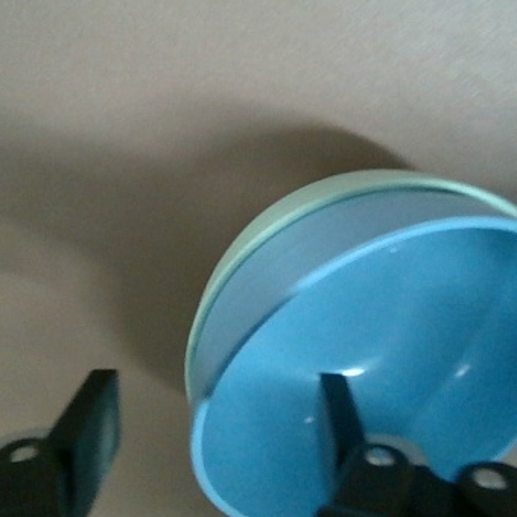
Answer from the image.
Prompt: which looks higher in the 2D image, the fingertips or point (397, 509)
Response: the fingertips

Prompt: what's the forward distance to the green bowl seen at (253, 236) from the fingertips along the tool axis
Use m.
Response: 0.019 m

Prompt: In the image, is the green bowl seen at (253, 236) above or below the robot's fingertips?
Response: above

